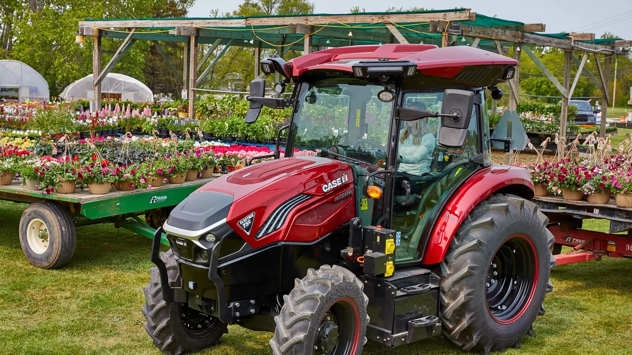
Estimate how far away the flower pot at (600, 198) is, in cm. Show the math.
Endpoints: (587, 197), (610, 197)
Actual size ≈ 21.2 cm
Size in the image = 610 - 587 = 23 px
Focal length ≈ 700 px
Depth = focal length × actual size / size in the image = 700 × 21.2 / 23 = 645.2 cm
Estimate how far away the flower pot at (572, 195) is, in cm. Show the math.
Endpoints: (561, 193), (583, 194)
Actual size ≈ 20.7 cm
Size in the image = √((583 - 561)² + (194 - 193)²) = 22 px
Depth = focal length × actual size / size in the image = 700 × 20.7 / 22 = 658.6 cm
